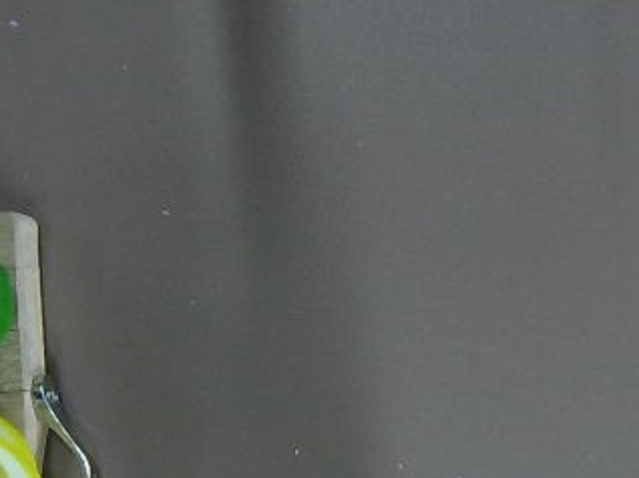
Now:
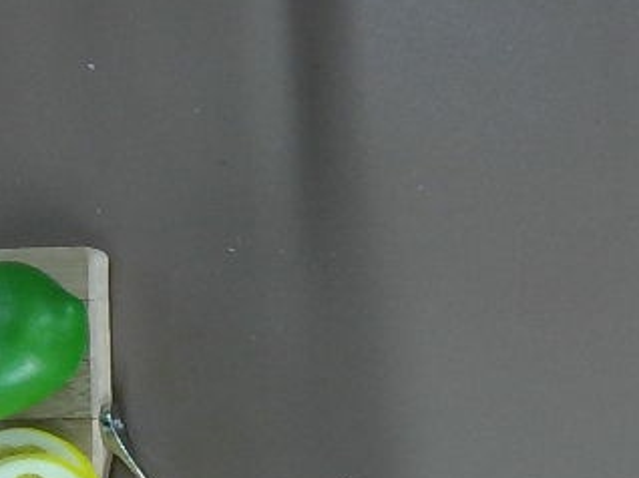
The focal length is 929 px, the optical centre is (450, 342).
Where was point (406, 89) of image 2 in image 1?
[344, 41]
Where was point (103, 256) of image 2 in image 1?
[31, 221]
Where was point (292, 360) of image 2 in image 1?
[232, 326]
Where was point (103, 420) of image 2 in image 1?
[35, 393]
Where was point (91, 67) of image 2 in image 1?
[14, 24]
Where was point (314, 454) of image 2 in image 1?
[258, 423]
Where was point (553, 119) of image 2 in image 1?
[497, 69]
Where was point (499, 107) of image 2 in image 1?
[441, 58]
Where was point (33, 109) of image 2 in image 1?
out of view
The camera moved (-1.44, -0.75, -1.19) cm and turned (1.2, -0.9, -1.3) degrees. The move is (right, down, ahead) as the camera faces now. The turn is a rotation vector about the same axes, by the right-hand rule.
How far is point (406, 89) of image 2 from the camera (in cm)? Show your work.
In image 1: (344, 41)
Lens distortion: small
Without the rotation = (344, 41) rotated by (-1.2, 0.9, 1.3) degrees = (366, 61)
Disparity in x = 366 − 406 = -40 px
Pixels from centre = 366 − 450 = -84 px
Depth = (focal length × move right − pixels from centre × move ahead) / disparity = (929 × (-1.44) − (-84) × (-1.19)) / (-40) = (-1337.76 − 99.96) / (-40) = -1437.72 / (-40) = 35.9 cm
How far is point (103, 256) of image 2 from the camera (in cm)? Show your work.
In image 1: (31, 221)
Lens distortion: small
Without the rotation = (31, 221) rotated by (-1.2, 0.9, 1.3) degrees = (52, 232)
Disparity in x = 52 − 103 = -51 px
Pixels from centre = 52 − 450 = -398 px
Depth = (focal length × move right − pixels from centre × move ahead) / disparity = (929 × (-1.44) − (-398) × (-1.19)) / (-51) = (-1337.76 − 473.62) / (-51) = -1811.38 / (-51) = 35.5 cm
